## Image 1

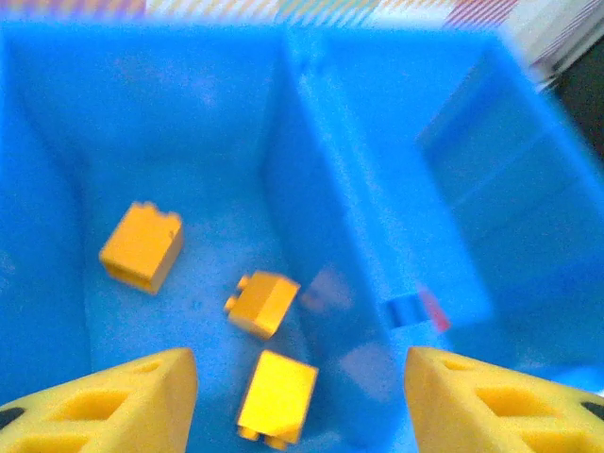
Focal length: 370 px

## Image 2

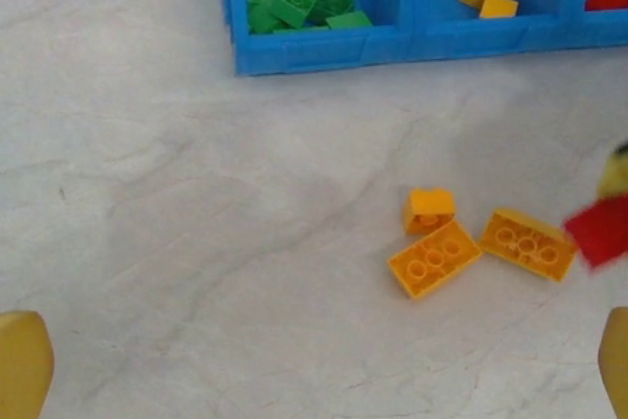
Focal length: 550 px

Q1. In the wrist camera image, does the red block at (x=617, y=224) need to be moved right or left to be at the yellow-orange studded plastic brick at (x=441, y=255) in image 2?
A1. left

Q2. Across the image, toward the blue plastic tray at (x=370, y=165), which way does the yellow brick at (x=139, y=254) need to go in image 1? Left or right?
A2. right

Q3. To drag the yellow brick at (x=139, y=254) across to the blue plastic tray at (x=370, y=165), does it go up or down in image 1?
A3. up

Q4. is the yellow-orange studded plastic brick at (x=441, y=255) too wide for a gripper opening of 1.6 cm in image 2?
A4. yep

